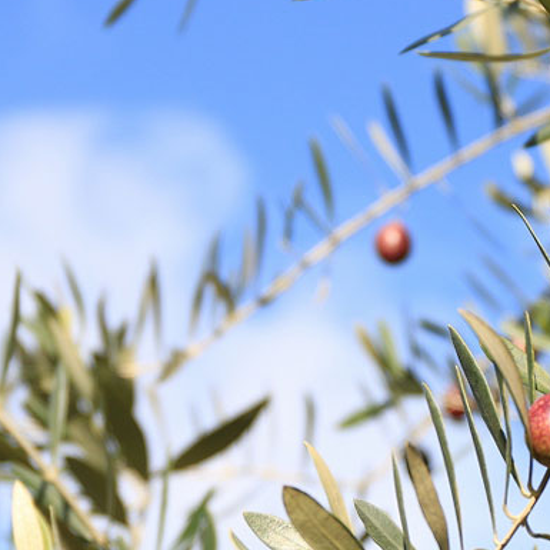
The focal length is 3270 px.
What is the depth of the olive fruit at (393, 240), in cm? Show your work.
Edge pixels: (394, 220), (393, 266)
Real span ≈ 4.1 cm
Span in pixels = √((394 - 393)² + (266 - 220)²) = 46 px
Distance = focal length · real span / span in pixels = 3270 · 4.1 / 46 = 291.5 cm
